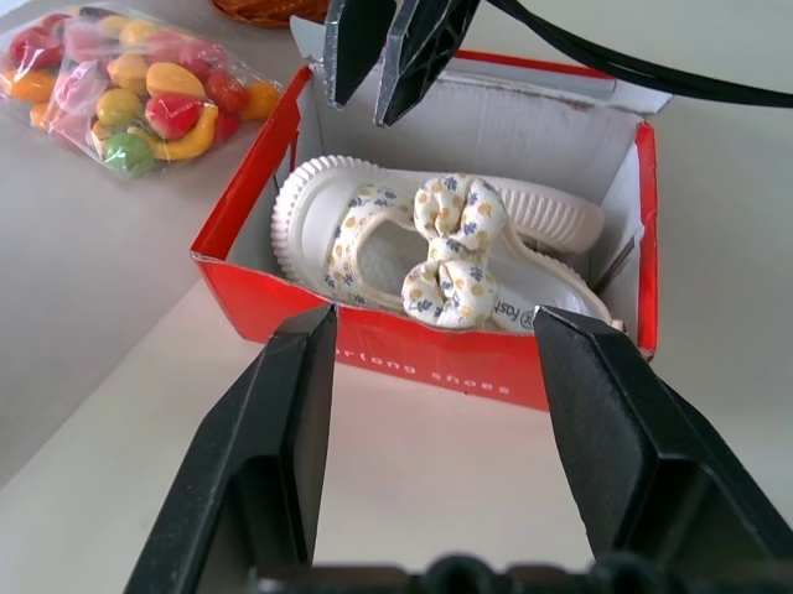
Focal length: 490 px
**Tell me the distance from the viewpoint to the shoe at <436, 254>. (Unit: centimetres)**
19.0 centimetres

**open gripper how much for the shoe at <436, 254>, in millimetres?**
60 millimetres

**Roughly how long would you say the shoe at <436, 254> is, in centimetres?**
13.9 centimetres

